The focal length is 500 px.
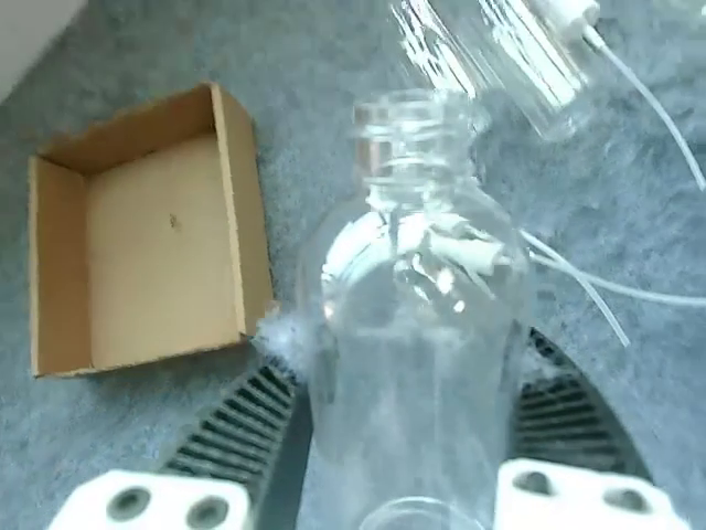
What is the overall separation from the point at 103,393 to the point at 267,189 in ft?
0.585

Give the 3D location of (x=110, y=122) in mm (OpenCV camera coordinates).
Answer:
(-157, -92, 325)

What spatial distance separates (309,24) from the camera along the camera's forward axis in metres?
0.333

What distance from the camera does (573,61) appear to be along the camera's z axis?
27.3 centimetres

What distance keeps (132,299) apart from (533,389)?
0.304m

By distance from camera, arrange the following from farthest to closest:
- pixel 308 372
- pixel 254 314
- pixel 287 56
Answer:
pixel 287 56
pixel 254 314
pixel 308 372

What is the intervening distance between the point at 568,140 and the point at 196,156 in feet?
0.773

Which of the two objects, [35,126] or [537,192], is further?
[35,126]

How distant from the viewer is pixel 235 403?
0.334 feet

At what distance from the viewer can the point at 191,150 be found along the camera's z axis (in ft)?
1.133

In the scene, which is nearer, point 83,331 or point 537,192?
point 537,192

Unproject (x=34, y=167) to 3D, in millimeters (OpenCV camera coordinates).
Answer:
(-216, -66, 339)

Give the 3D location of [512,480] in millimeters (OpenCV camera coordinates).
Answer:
(24, 32, 75)

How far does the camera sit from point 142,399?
1.074 ft

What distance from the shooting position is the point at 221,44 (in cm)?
35.5

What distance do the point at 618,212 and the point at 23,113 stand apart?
1.475ft

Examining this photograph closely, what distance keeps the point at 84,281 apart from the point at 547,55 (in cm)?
33.0

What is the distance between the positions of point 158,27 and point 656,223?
361 millimetres

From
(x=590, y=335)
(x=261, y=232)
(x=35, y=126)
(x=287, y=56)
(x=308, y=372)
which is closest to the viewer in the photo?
(x=308, y=372)

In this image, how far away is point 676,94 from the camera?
25.3 cm

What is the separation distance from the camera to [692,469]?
222mm

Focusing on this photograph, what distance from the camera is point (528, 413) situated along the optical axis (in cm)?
9.6

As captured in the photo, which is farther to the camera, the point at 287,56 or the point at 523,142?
the point at 287,56
